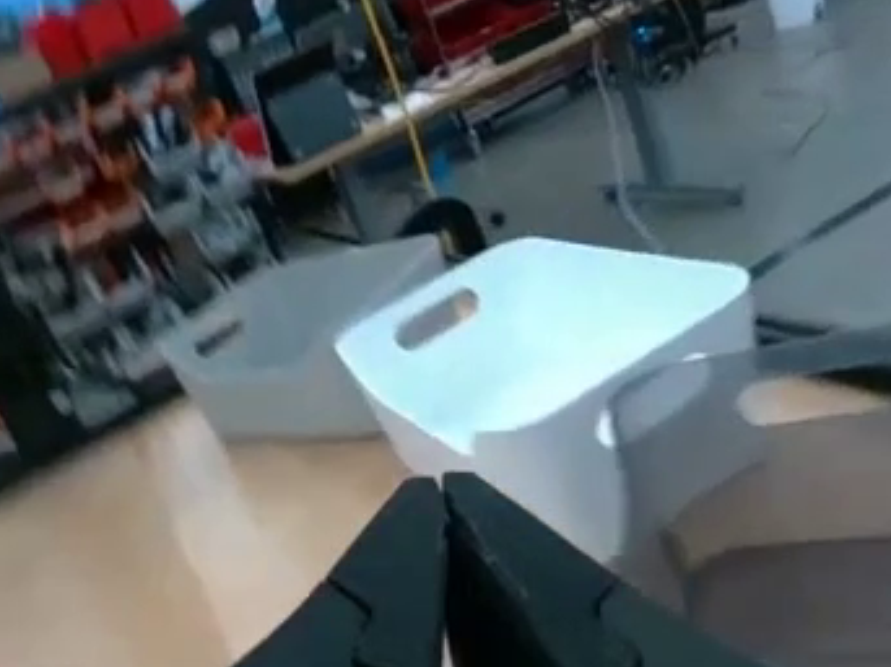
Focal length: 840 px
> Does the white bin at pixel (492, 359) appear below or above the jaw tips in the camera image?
above
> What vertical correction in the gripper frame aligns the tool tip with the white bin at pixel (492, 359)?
125 mm down
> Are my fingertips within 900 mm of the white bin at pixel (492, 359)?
yes
